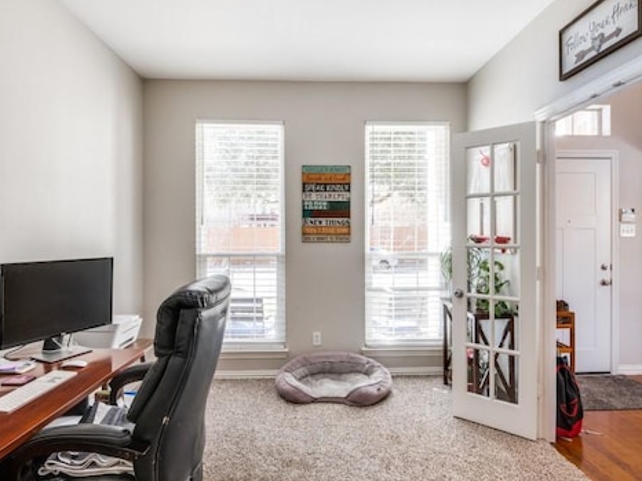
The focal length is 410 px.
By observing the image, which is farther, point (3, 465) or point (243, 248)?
point (243, 248)

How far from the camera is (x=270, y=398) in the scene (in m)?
3.37

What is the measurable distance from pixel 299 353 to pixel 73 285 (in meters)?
2.16

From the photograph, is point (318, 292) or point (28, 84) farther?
point (318, 292)

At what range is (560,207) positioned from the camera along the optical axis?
4052 millimetres

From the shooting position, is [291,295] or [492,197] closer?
[492,197]

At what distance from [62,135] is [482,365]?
321 cm

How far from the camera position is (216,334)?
143 cm

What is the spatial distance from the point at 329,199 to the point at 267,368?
5.62ft

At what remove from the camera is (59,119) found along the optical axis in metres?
2.60

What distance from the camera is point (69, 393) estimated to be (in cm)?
165

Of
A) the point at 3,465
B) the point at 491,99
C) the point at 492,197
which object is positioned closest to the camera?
the point at 3,465

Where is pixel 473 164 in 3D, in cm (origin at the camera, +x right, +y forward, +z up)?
(111, 300, 55)

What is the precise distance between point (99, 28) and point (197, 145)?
119cm

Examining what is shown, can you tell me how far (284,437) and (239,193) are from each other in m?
2.19

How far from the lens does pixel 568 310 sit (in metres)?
3.82

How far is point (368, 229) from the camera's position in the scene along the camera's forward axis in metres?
3.93

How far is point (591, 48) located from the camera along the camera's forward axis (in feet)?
7.27

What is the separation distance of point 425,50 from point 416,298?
7.14 ft

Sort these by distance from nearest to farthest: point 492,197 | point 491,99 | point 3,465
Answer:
point 3,465
point 492,197
point 491,99

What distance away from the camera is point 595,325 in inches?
158

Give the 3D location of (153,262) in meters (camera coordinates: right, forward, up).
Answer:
(-1.57, 3.87, -0.21)

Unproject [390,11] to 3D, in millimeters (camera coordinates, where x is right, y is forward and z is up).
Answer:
(456, 2721, 1491)
